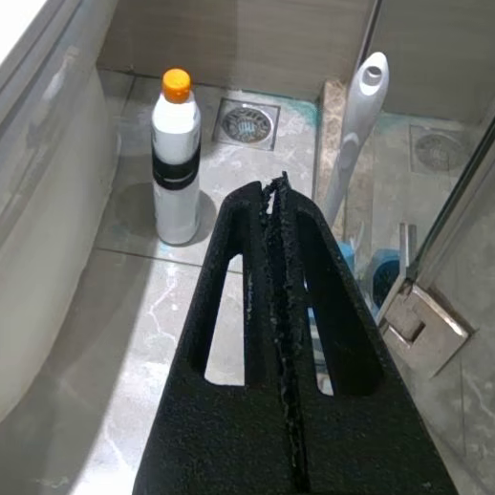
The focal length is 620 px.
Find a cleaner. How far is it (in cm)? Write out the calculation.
Position in the image: (176, 160)
Edge pixels: (151, 157), (200, 156)
Size in the image = √((200 − 151)² + (157 − 156)²) = 49 px
Actual size ≈ 6.0 cm
Depth = focal length × actual size ÷ size in the image = 620 × 6.0 ÷ 49 = 75.9 cm
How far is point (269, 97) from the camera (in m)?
1.07
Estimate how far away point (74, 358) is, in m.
0.79
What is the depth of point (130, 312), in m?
0.82
